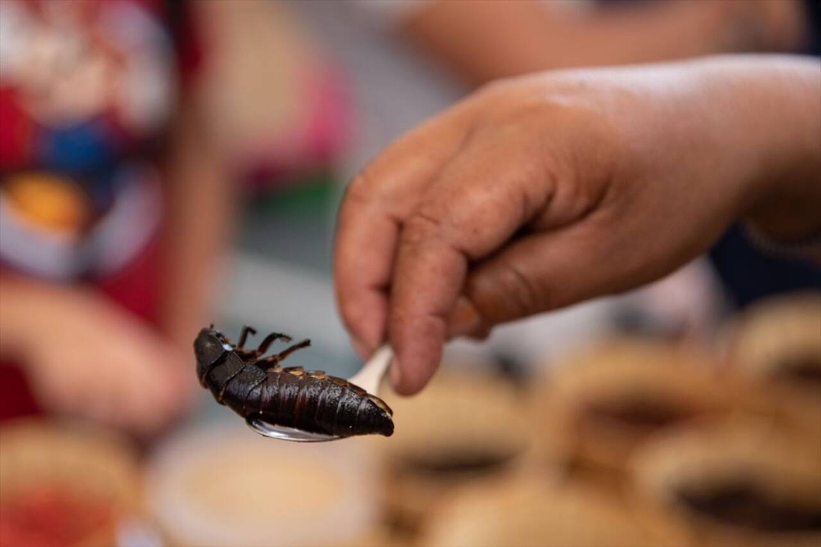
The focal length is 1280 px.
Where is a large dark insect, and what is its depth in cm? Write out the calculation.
Location: (286, 388)
Edges: (194, 351), (392, 429)
Span in the image = sqrt((392 - 194)^2 + (429 - 351)^2) = 213 px
True span: about 6.8 cm
Depth = focal length * true span / span in the image = 1280 * 6.8 / 213 = 40.9 cm
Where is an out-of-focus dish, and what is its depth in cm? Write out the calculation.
Location: (260, 489)
Edges: (148, 485), (374, 496)
Span in the image = sqrt((374 - 148)^2 + (496 - 485)^2) = 226 px
True span: about 11.0 cm
Depth = focal length * true span / span in the image = 1280 * 11.0 / 226 = 62.3 cm
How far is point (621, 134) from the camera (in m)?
0.416
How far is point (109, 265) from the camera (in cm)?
81.4
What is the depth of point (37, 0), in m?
0.738
